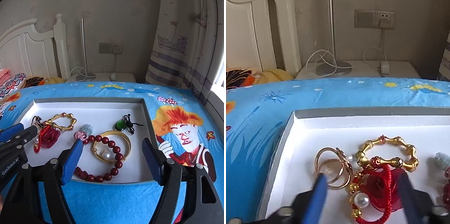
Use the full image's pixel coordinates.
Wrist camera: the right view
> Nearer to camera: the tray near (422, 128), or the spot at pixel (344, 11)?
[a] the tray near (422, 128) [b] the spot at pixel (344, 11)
[a] the tray near (422, 128)
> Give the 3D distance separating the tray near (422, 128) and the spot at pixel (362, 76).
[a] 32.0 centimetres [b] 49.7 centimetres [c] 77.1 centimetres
[b] 49.7 centimetres
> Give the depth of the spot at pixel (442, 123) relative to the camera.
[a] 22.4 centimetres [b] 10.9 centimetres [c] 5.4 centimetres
[a] 22.4 centimetres
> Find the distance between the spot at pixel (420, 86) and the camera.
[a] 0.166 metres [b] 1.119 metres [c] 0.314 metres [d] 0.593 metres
[c] 0.314 metres
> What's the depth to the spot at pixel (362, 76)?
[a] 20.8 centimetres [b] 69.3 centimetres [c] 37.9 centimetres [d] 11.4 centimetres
[b] 69.3 centimetres
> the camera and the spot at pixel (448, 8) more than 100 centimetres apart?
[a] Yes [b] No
[b] No
